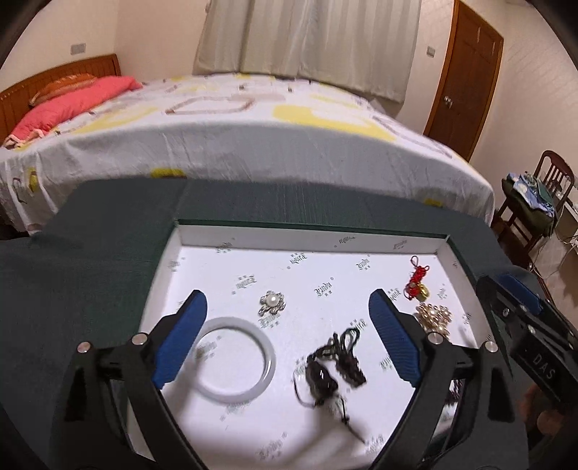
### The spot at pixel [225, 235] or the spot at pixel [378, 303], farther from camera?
Looking at the spot at pixel [225, 235] and the spot at pixel [378, 303], the one further back is the spot at pixel [225, 235].

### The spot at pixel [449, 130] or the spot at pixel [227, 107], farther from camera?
Looking at the spot at pixel [449, 130] and the spot at pixel [227, 107], the one further back is the spot at pixel [449, 130].

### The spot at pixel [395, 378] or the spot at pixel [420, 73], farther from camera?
Looking at the spot at pixel [395, 378] and the spot at pixel [420, 73], the one further back is the spot at pixel [420, 73].

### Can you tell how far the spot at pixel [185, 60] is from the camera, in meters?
The depth of the spot at pixel [185, 60] is 1.212 m.

